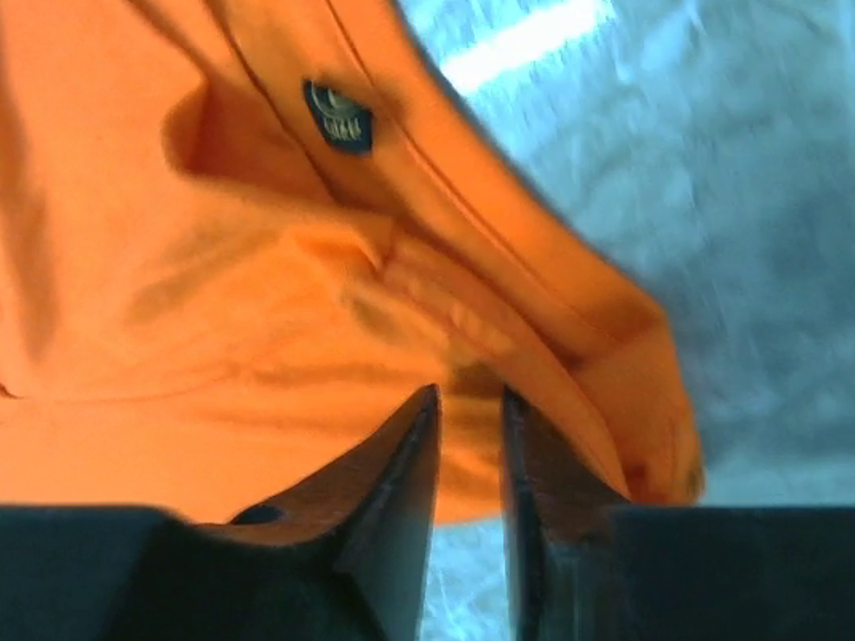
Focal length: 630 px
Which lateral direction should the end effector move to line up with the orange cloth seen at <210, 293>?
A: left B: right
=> A: left
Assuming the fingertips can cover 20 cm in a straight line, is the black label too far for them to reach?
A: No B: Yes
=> A: No
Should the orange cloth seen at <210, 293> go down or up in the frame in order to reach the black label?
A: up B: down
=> A: up
